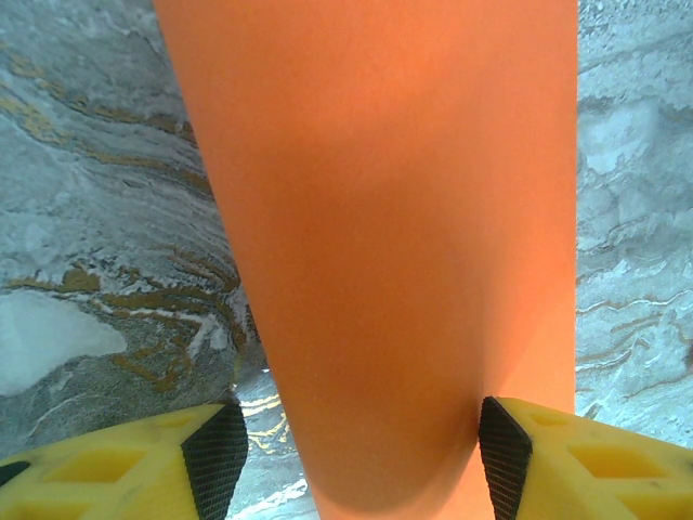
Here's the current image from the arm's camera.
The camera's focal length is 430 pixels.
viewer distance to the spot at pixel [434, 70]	7.9 centimetres
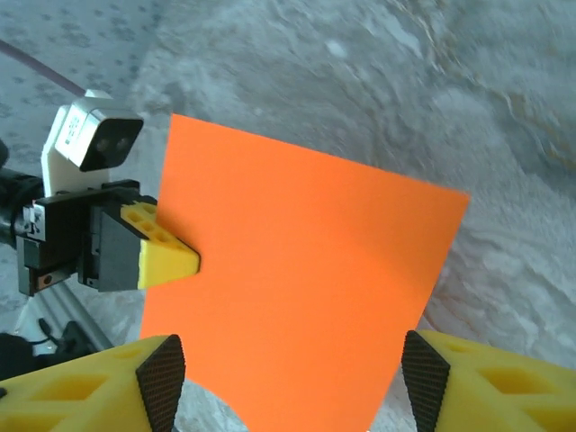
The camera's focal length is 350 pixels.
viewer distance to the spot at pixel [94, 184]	26.3 centimetres
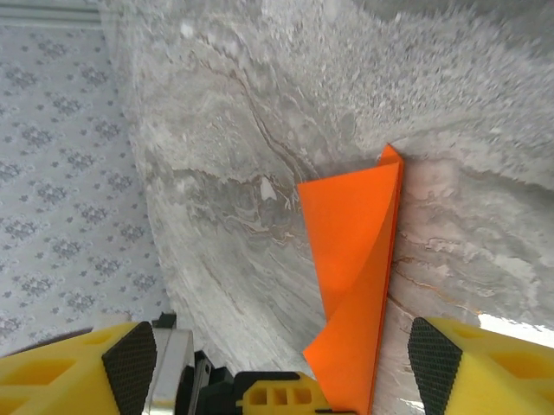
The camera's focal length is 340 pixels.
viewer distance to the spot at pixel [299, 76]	18.9 centimetres
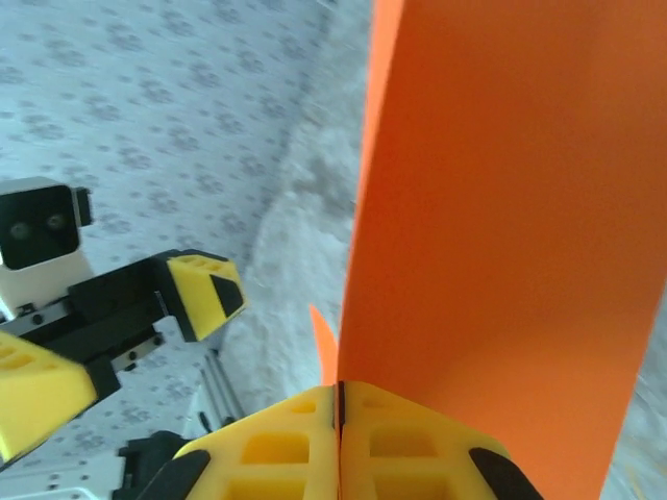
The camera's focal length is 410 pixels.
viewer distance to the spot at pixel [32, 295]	22.5 centimetres
